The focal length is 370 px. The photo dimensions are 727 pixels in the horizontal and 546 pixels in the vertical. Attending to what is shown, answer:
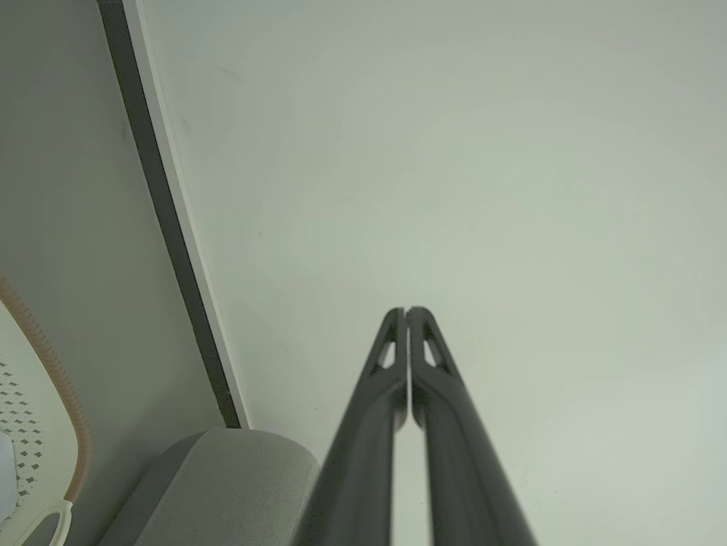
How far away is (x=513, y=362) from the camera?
82.5cm

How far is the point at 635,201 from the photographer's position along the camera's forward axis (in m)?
0.634

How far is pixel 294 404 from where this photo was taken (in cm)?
96.5

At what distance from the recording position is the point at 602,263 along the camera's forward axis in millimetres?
693

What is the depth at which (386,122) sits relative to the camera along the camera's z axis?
0.636m

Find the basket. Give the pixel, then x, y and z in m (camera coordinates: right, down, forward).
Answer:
[26,342], at (-0.322, 0.067, 0.368)

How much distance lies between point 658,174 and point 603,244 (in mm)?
151

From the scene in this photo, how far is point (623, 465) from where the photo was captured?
0.933m

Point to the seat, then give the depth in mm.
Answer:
(231, 469), 644 mm

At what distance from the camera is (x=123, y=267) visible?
680 millimetres

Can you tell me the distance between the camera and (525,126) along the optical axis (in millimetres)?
608

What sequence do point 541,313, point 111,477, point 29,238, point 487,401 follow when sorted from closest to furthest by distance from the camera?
point 29,238
point 111,477
point 541,313
point 487,401

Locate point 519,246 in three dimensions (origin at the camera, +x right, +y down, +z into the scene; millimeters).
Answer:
(309, -52, 702)

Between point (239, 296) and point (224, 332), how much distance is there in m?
0.113

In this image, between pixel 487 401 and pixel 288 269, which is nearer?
pixel 288 269

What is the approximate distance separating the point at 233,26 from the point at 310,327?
57.0 cm

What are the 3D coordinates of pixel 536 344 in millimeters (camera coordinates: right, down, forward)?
(393, 162, 795)

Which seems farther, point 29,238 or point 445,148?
point 445,148

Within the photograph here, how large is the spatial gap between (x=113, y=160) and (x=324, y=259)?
0.393m
